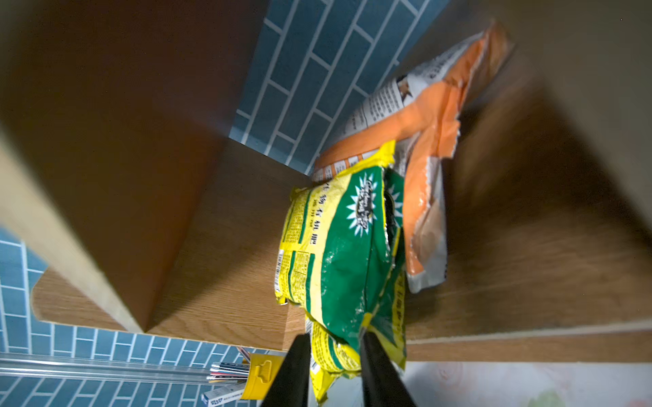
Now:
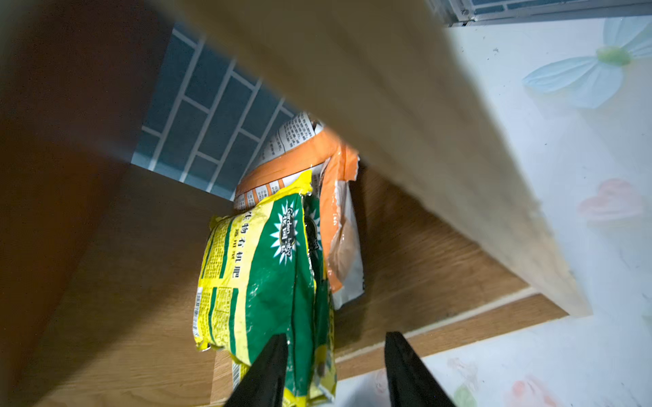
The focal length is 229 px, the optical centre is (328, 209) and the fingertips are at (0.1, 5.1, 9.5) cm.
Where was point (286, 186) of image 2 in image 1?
[366, 159]
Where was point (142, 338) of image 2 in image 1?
[234, 284]
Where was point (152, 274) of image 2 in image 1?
[242, 233]
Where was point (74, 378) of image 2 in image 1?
[190, 305]
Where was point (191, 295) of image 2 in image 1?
[270, 255]
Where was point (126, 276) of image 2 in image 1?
[224, 233]
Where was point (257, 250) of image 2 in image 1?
[334, 220]
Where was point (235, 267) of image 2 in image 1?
[313, 234]
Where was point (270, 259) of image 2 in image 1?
[346, 230]
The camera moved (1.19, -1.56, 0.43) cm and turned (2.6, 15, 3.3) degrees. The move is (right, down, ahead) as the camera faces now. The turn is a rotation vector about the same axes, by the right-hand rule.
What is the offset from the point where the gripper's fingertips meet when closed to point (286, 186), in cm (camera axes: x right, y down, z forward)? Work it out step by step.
Same point in image 1: (366, 159)
Lens distortion: small, but non-square pixels can throw off triangulation
Estimated depth ≈ 15.2 cm
Right of the camera = (x - centre x) · depth / focal length = (286 - 328) · 15.2 / 229 = -2.8 cm
Down from the camera = (y - centre y) · depth / focal length = (186 - 209) · 15.2 / 229 = -1.5 cm
From the fingertips = (right, down, depth) - fingertips = (-2.8, -1.5, 15.2) - (0.1, 5.1, 9.5) = (-2.9, -6.6, 5.7) cm
Would the fingertips close on that exact spot? no
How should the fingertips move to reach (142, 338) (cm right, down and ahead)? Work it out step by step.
Same point in image 1: (234, 284)
Lens distortion: small, but non-square pixels can throw off triangulation
Estimated depth ≈ 22.6 cm
Right of the camera ≈ -18.5 cm
Down from the camera ≈ 11.8 cm
From the fingertips = (right, down, depth) - fingertips = (-18.5, 11.8, 22.6) - (0.1, 5.1, 9.5) = (-18.6, 6.7, 13.1) cm
Would the fingertips close on that exact spot? no
